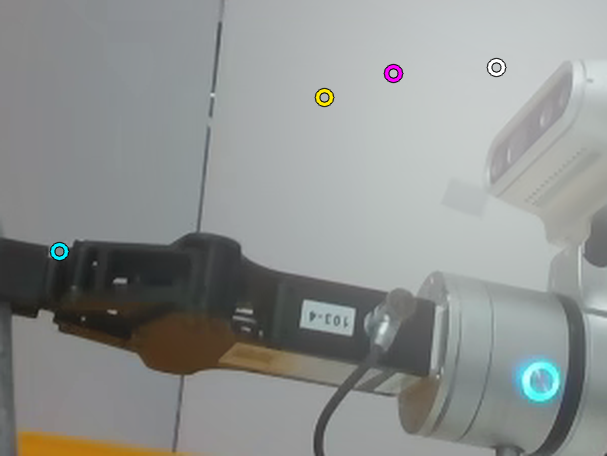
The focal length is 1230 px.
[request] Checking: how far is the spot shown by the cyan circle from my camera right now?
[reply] ~73.8 centimeters
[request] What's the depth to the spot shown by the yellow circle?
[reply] ~85.2 centimeters
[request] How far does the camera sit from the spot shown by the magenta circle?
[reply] ~83.6 centimeters
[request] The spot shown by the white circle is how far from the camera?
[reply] ~81.1 centimeters
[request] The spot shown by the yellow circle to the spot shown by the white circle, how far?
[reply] ~12.2 centimeters
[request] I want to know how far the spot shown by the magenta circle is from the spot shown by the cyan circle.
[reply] ~25.7 centimeters
